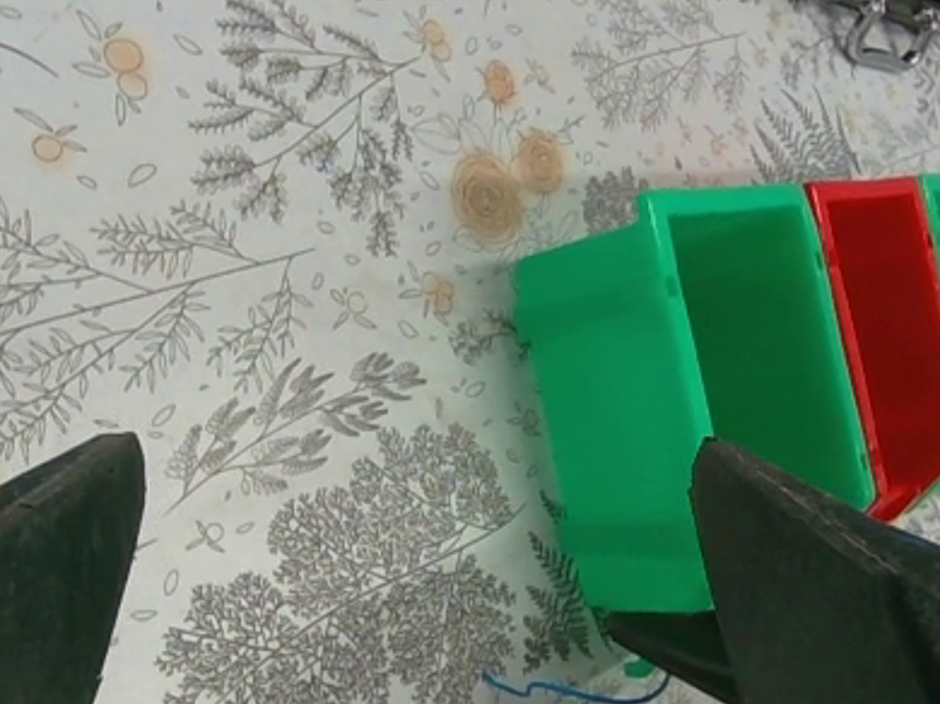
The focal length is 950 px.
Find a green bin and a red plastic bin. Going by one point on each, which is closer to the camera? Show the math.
Green bin: at (678, 326), depth ≈ 33.3 cm
Red plastic bin: at (883, 264), depth ≈ 49.8 cm
Compare the depths: 33.3 < 49.8
Closer to the camera: green bin
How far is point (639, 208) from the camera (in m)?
0.334
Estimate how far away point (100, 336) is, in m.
0.281
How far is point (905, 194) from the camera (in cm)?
47.5
